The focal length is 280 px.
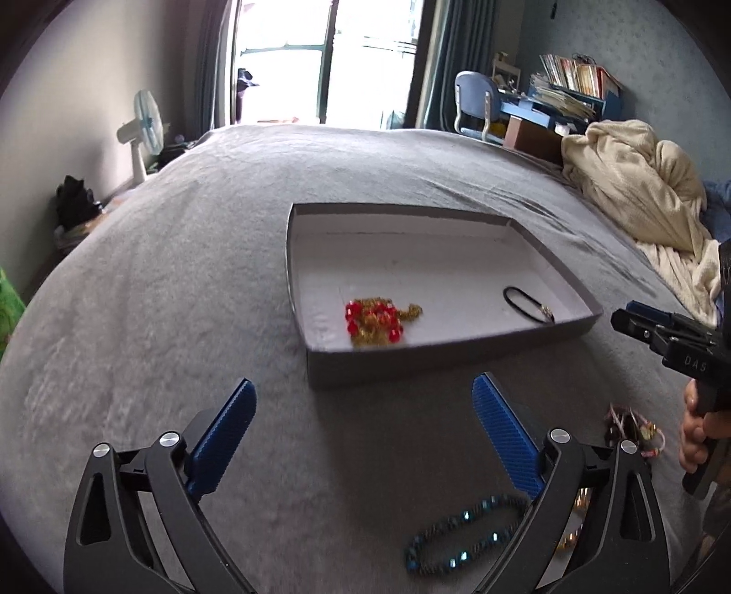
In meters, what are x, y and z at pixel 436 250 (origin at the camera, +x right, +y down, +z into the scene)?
(0.079, -0.058, 0.306)

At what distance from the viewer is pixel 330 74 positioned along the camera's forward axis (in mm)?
1903

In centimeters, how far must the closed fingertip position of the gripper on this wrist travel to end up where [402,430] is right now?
4.8

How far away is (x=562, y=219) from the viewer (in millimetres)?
529

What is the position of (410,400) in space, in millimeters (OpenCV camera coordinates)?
(27, 61, 164)

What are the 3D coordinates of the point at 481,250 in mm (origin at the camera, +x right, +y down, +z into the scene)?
(144, -65, 326)

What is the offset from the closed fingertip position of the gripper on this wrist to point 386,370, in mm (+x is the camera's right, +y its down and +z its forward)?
(12, 5, 30)

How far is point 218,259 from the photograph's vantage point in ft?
0.792

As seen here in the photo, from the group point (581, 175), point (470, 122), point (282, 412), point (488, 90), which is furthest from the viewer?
point (470, 122)

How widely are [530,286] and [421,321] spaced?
0.537ft

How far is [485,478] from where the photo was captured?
12.8cm

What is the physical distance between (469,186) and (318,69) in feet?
8.019

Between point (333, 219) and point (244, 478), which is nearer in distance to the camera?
point (244, 478)

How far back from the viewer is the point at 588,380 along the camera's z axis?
0.189 meters

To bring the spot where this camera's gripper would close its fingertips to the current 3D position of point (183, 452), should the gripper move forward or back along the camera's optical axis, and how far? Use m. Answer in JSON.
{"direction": "back", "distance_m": 0.071}

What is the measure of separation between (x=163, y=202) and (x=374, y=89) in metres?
2.523

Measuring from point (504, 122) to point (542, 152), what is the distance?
66.8 cm

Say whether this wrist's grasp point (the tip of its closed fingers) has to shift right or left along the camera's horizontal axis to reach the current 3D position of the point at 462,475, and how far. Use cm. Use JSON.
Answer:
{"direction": "right", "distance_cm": 5.4}

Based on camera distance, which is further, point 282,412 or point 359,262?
point 359,262

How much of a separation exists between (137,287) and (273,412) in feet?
0.586

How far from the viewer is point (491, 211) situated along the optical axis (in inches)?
17.37

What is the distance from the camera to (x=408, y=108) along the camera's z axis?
207.7 cm

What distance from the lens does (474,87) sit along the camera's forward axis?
105.7 centimetres

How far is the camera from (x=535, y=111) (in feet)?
3.731

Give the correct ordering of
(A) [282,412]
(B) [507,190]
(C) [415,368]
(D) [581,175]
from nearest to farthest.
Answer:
(A) [282,412], (C) [415,368], (B) [507,190], (D) [581,175]

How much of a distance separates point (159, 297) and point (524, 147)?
1370mm
